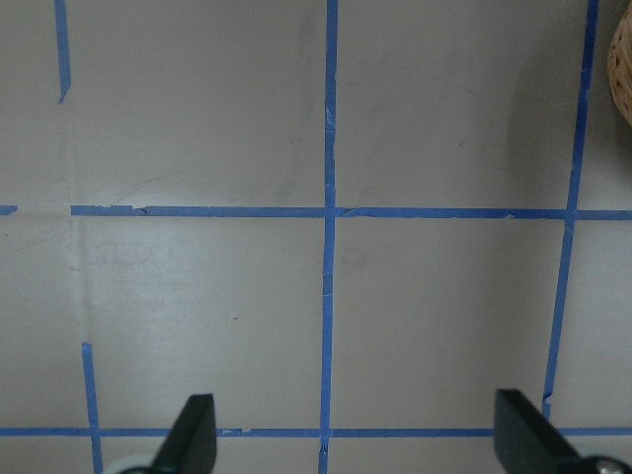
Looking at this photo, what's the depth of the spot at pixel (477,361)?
47.9 cm
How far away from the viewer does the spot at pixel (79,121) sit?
42.5 cm
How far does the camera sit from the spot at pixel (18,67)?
41.5 cm
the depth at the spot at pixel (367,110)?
42.7 cm
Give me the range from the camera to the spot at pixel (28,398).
47.9 cm
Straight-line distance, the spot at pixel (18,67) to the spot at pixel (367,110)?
32.1 cm
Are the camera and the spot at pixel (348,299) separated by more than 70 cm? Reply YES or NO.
NO
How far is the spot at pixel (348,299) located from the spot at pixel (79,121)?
30.6 cm
